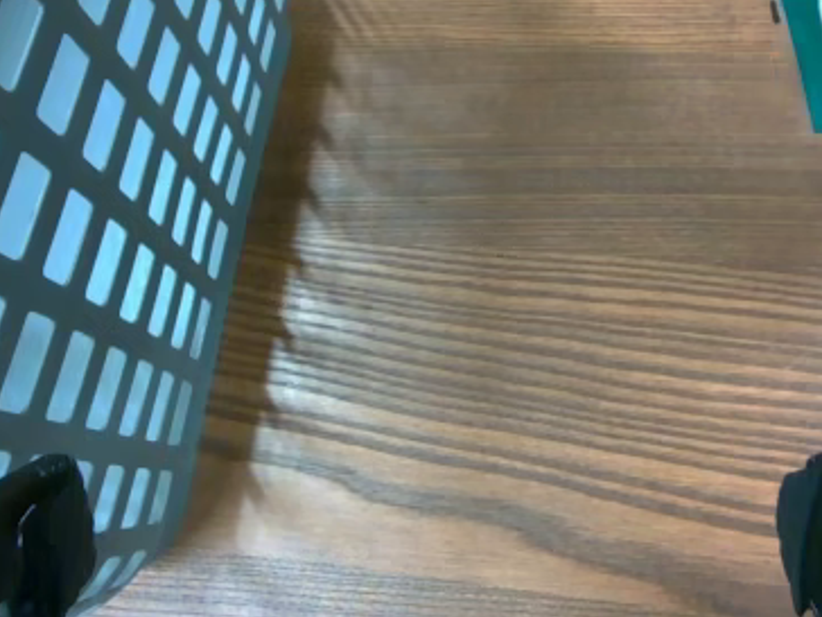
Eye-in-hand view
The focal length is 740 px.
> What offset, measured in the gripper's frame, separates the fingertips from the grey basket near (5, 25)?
left by 10.7 centimeters, then up by 4.0 centimeters, then forward by 11.1 centimeters
